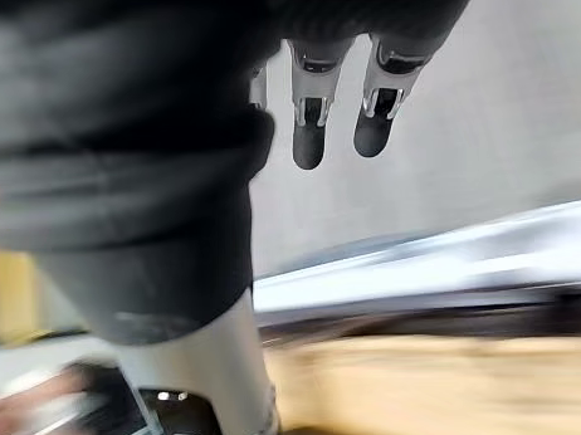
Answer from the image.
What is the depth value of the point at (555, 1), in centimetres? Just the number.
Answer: 44.0
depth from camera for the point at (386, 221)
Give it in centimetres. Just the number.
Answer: 60.7
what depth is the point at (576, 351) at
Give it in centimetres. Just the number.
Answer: 14.1
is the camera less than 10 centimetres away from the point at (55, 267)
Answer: Yes.
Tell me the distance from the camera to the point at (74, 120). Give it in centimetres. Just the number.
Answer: 5.5
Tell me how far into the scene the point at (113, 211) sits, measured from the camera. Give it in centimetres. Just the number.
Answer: 6.1
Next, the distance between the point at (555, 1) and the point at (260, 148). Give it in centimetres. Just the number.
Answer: 53.1
